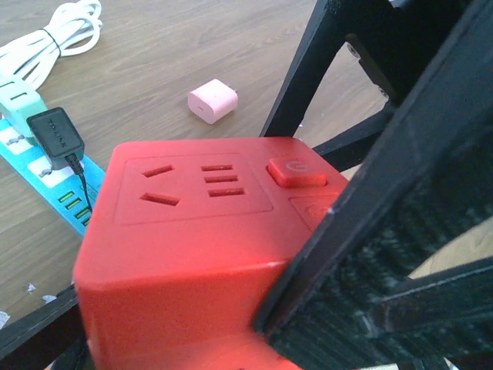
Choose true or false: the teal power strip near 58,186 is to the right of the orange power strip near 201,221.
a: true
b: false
b
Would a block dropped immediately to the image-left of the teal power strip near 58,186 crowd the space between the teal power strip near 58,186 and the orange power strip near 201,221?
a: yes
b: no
b
